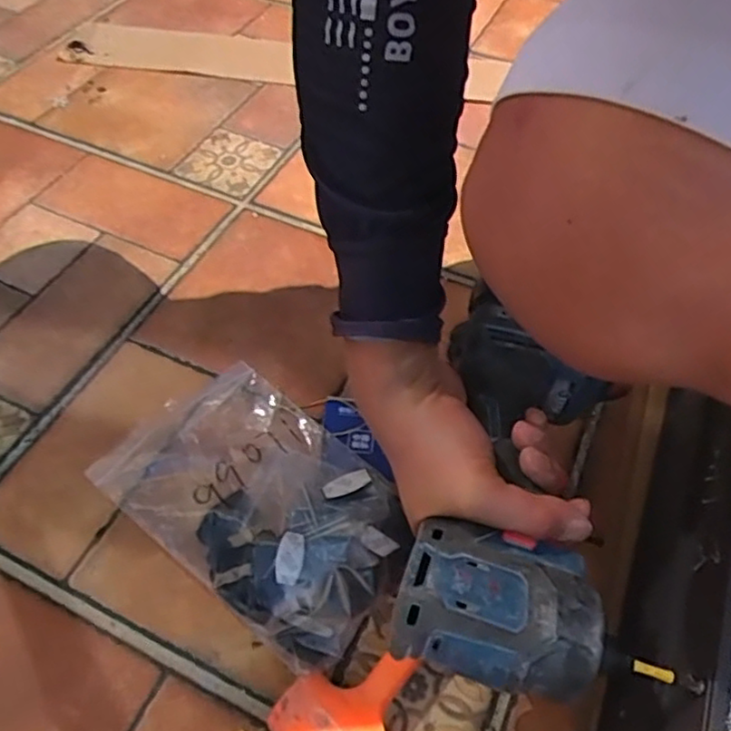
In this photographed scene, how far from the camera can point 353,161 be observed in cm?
30.6

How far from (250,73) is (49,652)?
2.200 ft

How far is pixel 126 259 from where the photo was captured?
2.011 ft

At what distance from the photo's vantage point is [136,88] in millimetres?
768

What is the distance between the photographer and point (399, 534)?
1.471 ft

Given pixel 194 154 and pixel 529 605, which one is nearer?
pixel 529 605

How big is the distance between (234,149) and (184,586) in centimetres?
48.1

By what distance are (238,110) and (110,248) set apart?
0.834ft

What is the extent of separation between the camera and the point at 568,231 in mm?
172

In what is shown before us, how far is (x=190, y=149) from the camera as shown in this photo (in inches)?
28.12

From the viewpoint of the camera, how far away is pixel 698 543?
0.36m

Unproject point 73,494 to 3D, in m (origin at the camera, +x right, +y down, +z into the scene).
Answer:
(-0.215, 0.095, 0.473)

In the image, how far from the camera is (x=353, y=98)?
29.4 centimetres

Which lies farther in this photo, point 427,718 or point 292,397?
point 292,397

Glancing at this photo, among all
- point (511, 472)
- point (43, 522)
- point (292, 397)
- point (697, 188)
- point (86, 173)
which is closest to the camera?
point (697, 188)

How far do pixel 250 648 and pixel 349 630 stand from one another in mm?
70

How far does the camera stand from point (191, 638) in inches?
16.51

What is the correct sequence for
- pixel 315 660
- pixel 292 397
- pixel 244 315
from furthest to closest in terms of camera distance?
pixel 244 315 > pixel 292 397 > pixel 315 660

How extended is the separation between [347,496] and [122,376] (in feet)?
0.73

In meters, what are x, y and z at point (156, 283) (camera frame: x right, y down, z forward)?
(-0.195, -0.077, 0.600)

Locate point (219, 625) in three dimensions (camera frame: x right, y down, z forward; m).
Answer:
(-0.097, 0.171, 0.423)

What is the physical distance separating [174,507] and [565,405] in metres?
0.27

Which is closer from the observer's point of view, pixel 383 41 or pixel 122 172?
pixel 383 41
